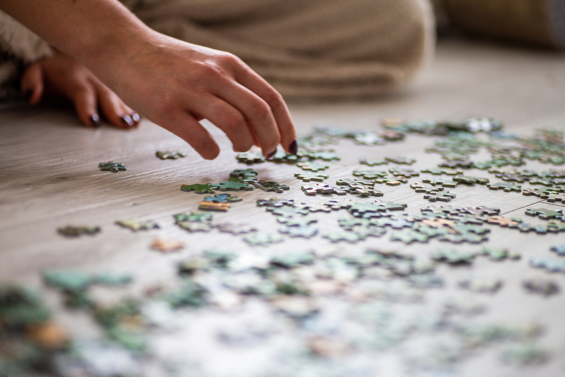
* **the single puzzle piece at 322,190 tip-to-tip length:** 2.5 centimeters.
